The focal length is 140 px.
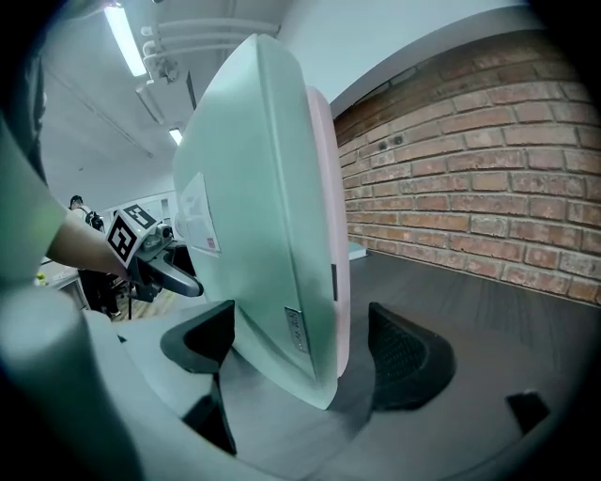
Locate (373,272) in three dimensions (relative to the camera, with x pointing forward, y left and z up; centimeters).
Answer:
(42.5, -23.4, -12.1)

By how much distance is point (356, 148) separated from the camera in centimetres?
58.5

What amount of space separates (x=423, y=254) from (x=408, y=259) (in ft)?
0.213

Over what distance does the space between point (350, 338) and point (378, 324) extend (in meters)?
0.202

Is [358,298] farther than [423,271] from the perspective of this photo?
No

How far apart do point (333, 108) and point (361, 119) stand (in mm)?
134

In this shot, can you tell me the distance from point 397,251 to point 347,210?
1.080 feet

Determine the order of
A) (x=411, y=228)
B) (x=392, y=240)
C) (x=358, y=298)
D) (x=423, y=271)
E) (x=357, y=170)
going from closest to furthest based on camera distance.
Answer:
(x=358, y=298) → (x=423, y=271) → (x=411, y=228) → (x=392, y=240) → (x=357, y=170)

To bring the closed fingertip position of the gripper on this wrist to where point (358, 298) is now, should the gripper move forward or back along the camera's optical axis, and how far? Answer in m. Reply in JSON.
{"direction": "forward", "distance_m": 0.212}

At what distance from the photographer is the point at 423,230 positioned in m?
0.403

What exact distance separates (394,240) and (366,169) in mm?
330

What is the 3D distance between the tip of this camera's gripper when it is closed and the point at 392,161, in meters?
0.599

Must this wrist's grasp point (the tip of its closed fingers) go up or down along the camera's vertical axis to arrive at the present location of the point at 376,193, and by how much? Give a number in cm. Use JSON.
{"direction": "up", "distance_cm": 23.2}

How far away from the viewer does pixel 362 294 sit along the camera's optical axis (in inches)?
13.02

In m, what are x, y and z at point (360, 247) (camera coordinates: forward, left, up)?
(0.609, -0.264, -0.053)

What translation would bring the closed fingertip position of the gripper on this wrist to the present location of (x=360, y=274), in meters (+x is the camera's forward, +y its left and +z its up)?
(0.323, -0.196, -0.073)

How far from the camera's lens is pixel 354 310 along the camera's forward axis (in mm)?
278

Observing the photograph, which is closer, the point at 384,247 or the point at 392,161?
the point at 392,161

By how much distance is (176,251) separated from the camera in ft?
0.694

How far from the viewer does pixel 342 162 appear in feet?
2.263

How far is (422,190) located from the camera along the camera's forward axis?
1.248 feet

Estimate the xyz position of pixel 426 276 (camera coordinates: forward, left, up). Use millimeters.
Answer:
(332, -373, -122)

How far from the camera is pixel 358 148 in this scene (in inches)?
22.68

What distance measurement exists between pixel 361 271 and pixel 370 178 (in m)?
0.402

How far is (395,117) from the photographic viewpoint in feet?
1.234

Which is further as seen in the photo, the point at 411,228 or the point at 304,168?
the point at 411,228

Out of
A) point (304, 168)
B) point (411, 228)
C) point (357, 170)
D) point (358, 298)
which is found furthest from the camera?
point (357, 170)
